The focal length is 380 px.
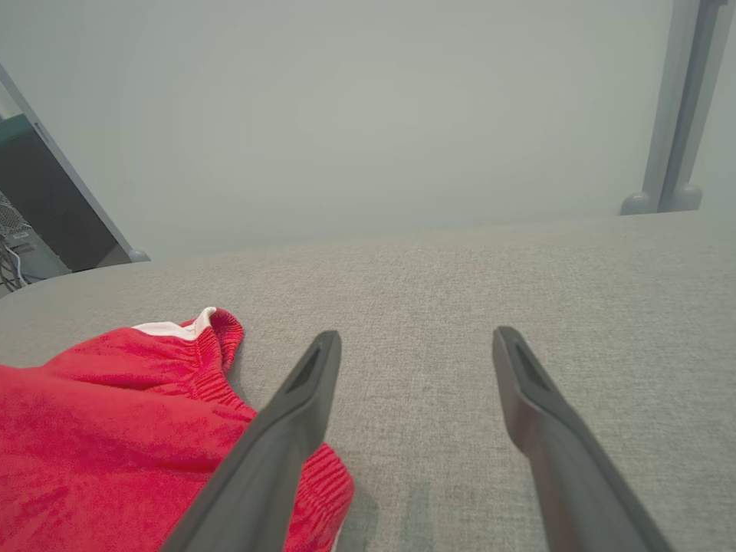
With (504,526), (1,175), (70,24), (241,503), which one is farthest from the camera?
(1,175)

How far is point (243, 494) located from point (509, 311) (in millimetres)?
194

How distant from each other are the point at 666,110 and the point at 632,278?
39.0cm

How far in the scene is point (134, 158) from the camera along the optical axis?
64.2 cm

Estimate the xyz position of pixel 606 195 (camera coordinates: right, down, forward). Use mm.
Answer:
(365, -124, 544)

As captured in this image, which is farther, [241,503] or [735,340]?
[735,340]

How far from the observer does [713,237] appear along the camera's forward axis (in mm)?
238

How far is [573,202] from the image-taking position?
56.0 centimetres

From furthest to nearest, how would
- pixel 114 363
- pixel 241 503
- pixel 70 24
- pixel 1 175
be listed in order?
pixel 1 175
pixel 70 24
pixel 114 363
pixel 241 503

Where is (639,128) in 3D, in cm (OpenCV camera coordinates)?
(37.1, -20.3, 47.6)

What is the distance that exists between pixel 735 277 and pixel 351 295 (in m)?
0.246

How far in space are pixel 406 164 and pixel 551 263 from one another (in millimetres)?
361

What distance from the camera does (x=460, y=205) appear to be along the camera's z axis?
597 millimetres

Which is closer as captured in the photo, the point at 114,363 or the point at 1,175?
the point at 114,363

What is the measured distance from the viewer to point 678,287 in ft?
0.683

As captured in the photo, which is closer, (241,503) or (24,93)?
(241,503)

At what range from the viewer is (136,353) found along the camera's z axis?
229 mm

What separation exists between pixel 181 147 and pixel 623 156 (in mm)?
664

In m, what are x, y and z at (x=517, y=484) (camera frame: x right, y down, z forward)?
(0.060, 0.084, 0.146)

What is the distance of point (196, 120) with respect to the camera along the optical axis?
584 millimetres

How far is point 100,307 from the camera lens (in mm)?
373

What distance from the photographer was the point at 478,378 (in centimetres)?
19.1

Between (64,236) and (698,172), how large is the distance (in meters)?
1.454
